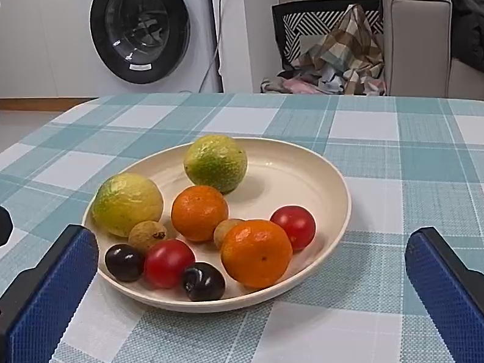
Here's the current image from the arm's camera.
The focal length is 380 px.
teleop here, will the orange at column 256, row 249 fit between the pads at 89 mm open? Write 1 for yes and 0 for no.
Answer: 1
Which is the more faraway one, the cream plate at column 283, row 175 or the dark purple round fruit at column 202, row 280? Tell me briefly.
Answer: The cream plate.
